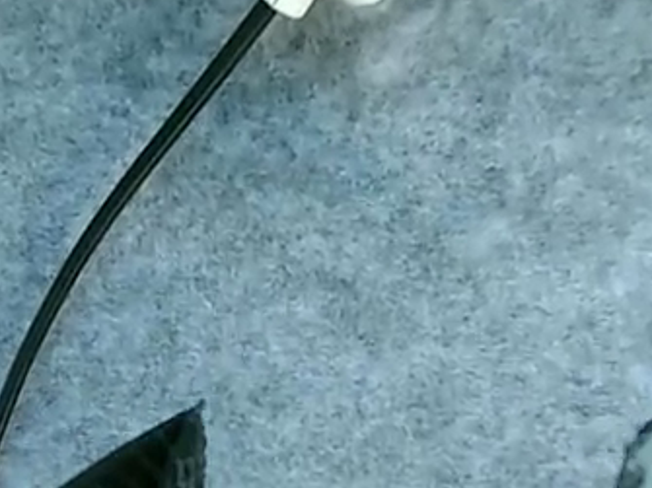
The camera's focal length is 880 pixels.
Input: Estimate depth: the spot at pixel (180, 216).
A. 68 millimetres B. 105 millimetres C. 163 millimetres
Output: C
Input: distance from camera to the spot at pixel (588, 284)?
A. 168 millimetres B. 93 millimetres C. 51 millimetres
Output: A
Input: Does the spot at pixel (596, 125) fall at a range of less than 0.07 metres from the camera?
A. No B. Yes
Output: A
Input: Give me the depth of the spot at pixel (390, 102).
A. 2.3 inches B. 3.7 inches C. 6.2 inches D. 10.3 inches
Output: C
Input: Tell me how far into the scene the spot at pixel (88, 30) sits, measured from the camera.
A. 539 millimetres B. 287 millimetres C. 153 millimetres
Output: C
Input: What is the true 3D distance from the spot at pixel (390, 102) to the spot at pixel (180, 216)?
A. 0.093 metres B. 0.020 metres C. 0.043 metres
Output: C
